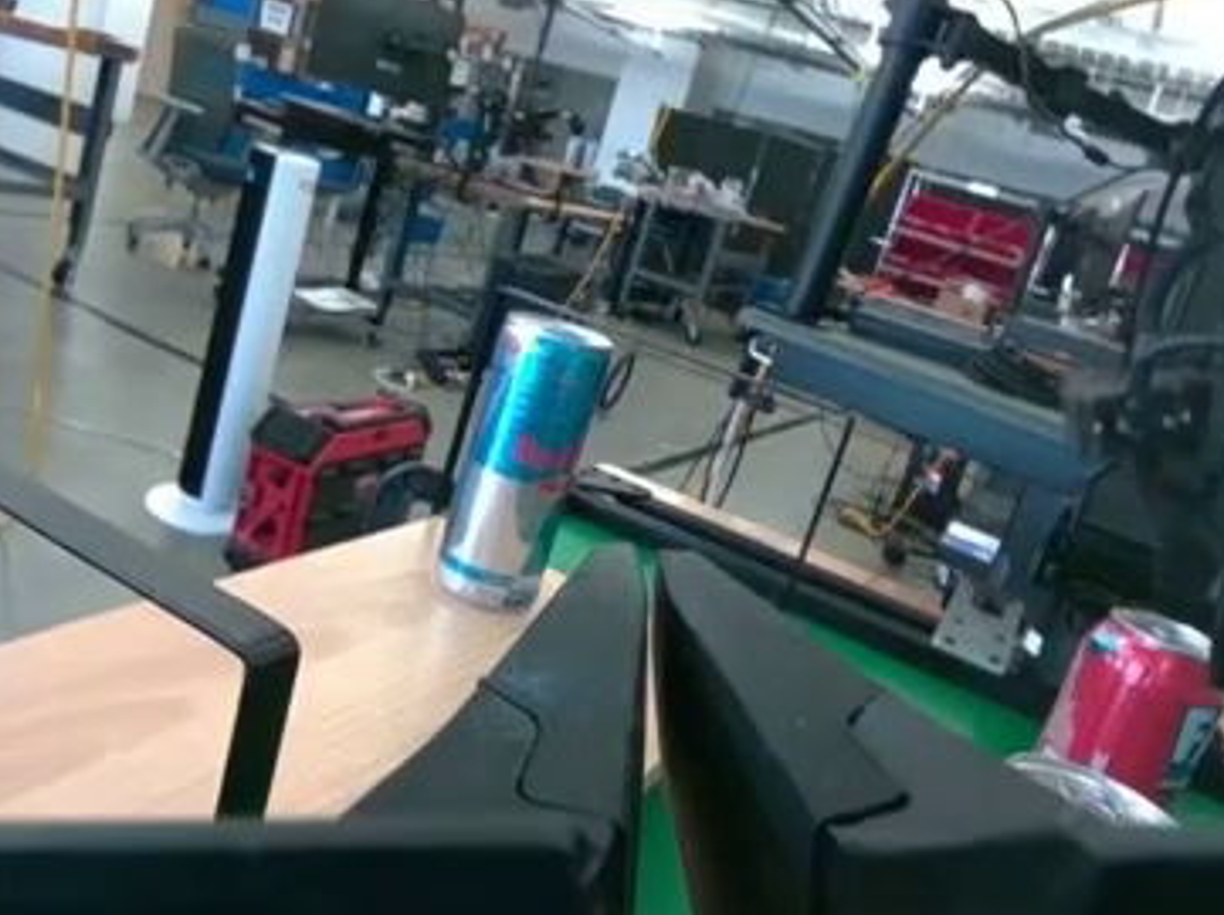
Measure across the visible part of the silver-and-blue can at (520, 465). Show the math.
Physical span ≈ 13.8 cm
Endpoints: (481, 605), (562, 322)
Apparent span = √((562 − 481)² + (605 − 322)²) = 294 px
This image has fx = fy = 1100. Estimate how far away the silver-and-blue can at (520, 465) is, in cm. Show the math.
Distance = focal length × physical span ÷ apparent span = 1100 × 13.8 ÷ 294 = 51.6 cm
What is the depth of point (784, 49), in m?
4.872
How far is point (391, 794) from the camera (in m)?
0.061
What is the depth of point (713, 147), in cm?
483.2
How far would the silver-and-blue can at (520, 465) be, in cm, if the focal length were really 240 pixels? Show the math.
Distance = focal length × physical span ÷ apparent span = 240 × 13.8 ÷ 294 = 11.3 cm
